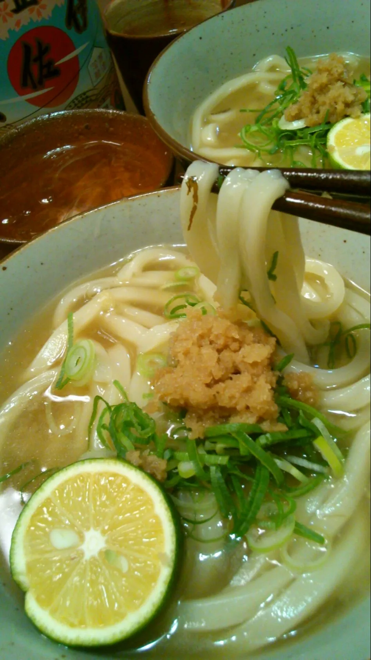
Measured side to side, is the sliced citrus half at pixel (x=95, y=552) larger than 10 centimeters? no
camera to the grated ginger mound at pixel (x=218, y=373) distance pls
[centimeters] Depth: 17.6 centimeters.
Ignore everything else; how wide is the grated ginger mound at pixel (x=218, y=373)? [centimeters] I'd say 3.1 centimeters.
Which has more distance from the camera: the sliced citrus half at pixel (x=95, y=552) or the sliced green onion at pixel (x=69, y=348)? It would be the sliced green onion.
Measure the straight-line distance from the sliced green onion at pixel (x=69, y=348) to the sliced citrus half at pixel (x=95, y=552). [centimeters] Approximately 7.3 centimeters.
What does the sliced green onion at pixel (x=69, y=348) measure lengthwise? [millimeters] I'd put the sliced green onion at pixel (x=69, y=348) at 23 millimeters.
